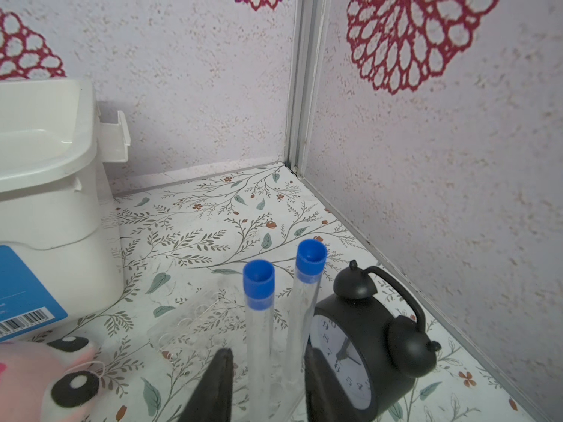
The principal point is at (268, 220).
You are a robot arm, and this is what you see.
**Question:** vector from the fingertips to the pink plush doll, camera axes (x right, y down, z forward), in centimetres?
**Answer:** (-15.8, 5.0, 5.7)

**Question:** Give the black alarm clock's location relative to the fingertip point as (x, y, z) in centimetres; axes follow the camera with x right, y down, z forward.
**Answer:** (7.7, 3.4, 8.1)

